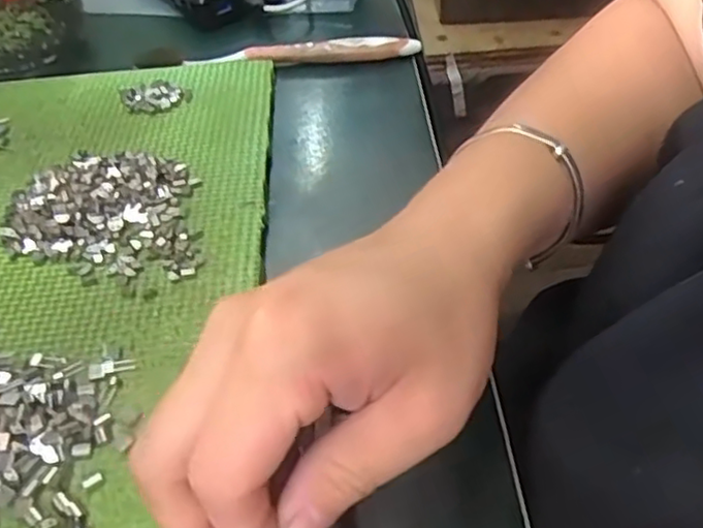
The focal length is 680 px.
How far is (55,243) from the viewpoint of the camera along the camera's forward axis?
33.0 centimetres

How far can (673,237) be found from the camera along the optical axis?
7.04 inches

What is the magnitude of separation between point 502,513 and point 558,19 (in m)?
0.380

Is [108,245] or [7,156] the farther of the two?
[7,156]

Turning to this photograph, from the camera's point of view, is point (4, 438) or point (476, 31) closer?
point (4, 438)

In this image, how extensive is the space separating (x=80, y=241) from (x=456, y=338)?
0.703 feet

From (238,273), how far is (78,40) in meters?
0.270

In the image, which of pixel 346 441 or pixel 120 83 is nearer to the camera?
pixel 346 441

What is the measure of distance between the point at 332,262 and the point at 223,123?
228mm

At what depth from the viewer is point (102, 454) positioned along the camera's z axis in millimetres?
254

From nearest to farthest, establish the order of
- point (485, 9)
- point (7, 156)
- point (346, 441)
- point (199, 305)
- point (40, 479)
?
point (346, 441) < point (40, 479) < point (199, 305) < point (7, 156) < point (485, 9)

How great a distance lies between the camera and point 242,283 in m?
0.308

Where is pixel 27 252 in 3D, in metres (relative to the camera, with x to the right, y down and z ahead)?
(-0.150, -0.006, 0.330)

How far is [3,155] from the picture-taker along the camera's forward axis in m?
0.393

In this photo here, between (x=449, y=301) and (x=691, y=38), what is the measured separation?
0.181 meters

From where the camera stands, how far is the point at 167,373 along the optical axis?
0.910 ft

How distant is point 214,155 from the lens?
0.373 m

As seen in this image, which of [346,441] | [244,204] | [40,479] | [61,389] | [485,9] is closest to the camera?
[346,441]

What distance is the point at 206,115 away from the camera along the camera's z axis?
1.305ft

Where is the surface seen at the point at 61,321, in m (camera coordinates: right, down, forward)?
(-0.123, 0.024, 0.303)

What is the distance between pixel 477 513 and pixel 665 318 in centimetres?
9.9

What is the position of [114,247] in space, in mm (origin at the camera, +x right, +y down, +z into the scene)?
(-110, -8, 328)

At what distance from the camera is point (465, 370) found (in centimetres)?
18.7
